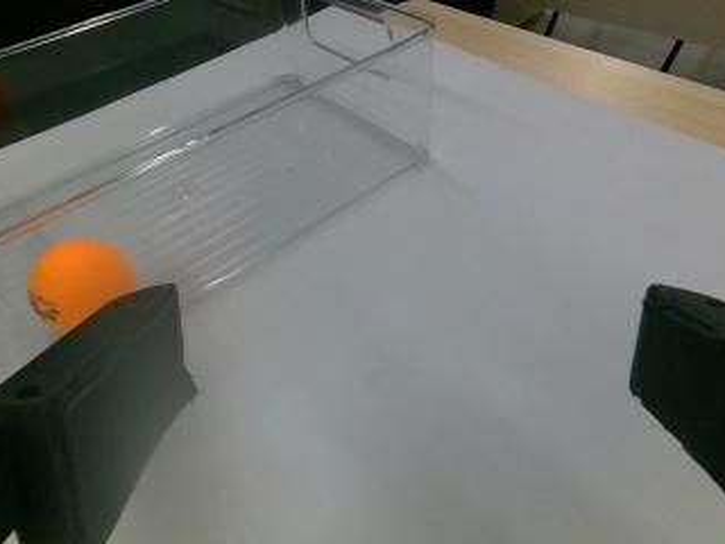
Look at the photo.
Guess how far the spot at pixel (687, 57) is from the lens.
Roughly 1574 mm
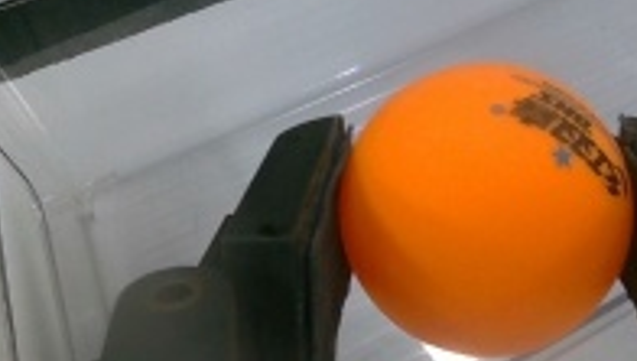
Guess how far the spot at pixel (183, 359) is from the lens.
Roughly 62 mm
